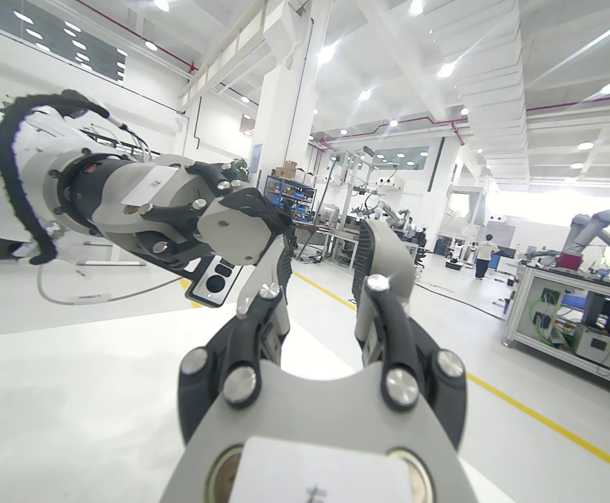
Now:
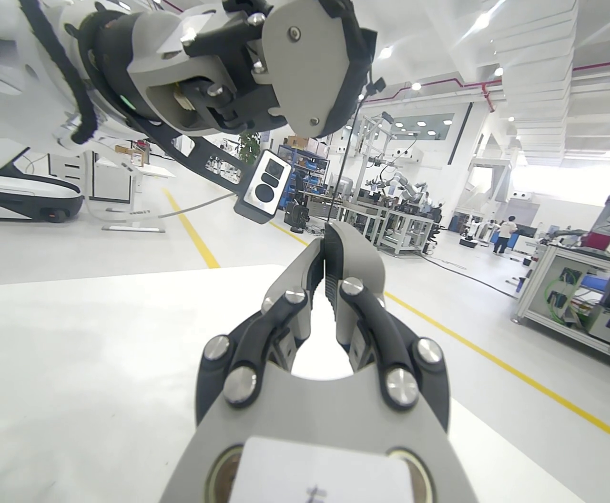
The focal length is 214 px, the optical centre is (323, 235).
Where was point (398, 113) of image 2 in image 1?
[379, 146]
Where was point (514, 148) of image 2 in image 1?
[486, 176]
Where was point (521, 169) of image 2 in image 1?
[494, 194]
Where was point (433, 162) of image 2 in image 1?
[414, 190]
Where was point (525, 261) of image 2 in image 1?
[509, 281]
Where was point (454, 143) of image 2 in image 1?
[432, 172]
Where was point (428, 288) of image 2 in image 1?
[417, 313]
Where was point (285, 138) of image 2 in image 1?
[273, 169]
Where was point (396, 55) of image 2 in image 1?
[373, 97]
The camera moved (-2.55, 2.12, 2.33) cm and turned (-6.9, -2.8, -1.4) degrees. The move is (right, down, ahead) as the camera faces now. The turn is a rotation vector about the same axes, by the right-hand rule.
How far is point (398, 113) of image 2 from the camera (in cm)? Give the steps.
Same point in image 1: (379, 146)
Lens distortion: small
Corrected for the turn = (379, 146) rotated by (6.9, 2.8, 1.4) degrees = (397, 114)
Parallax in x = 397 - 398 = -1 px, too small to triangulate
Estimated depth ≈ 607.0 cm
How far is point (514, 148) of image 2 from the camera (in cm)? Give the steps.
Same point in image 1: (486, 176)
Lens distortion: small
Corrected for the turn = (486, 176) rotated by (6.9, 2.8, 1.4) degrees = (512, 149)
Parallax in x = 512 - 514 = -2 px, too small to triangulate
Estimated depth ≈ 565.8 cm
